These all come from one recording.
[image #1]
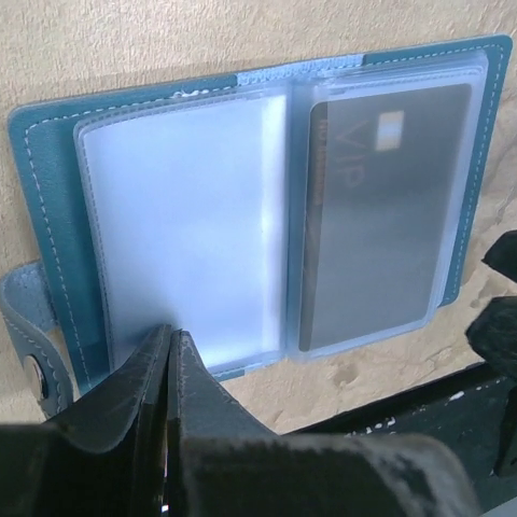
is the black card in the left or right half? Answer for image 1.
right
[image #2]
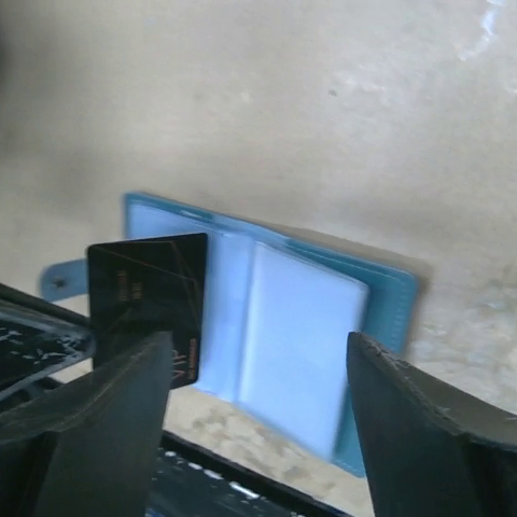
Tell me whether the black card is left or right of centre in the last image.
left
